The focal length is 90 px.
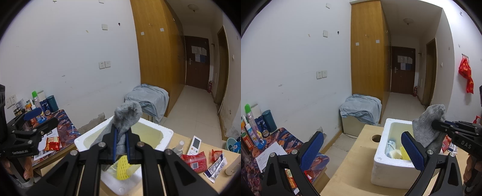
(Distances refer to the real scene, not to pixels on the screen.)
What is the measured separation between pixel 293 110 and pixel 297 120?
0.11 m

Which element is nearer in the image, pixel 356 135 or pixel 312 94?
pixel 312 94

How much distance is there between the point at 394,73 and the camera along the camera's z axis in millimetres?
3619

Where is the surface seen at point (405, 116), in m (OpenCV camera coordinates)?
(1.046, 0.270, 2.070)

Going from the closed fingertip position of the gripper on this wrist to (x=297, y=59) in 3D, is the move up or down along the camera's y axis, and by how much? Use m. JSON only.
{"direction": "up", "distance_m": 0.441}

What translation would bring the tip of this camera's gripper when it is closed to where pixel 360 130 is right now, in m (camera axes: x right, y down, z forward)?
(-0.026, 0.347, 1.253)

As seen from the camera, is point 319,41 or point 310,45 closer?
point 310,45

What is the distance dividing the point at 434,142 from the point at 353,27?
1.89m

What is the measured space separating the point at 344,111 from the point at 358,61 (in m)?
0.89

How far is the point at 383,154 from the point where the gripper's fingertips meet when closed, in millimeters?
98

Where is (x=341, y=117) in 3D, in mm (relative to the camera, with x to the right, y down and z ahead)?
(-336, 208, 1508)

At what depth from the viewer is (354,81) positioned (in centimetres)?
168.3

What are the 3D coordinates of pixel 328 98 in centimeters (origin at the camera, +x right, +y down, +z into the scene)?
(-43.3, -8.4, 115.7)

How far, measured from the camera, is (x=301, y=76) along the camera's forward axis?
0.70 metres

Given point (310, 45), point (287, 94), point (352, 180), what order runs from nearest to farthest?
point (352, 180) < point (287, 94) < point (310, 45)

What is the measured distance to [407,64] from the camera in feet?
10.73

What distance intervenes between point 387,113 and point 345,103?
1.17 m

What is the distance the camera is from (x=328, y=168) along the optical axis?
0.90 meters

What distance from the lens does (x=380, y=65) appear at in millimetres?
1405

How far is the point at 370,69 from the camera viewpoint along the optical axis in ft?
4.89

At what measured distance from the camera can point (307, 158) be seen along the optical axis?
65mm

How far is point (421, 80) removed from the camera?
2.90m

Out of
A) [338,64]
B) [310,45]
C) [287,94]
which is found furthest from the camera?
[338,64]

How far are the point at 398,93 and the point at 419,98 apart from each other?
1.03 metres

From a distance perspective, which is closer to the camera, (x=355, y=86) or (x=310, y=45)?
(x=310, y=45)

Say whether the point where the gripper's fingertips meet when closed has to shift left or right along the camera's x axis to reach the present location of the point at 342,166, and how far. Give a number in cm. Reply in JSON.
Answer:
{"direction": "left", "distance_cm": 7.6}

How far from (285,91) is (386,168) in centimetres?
83.8
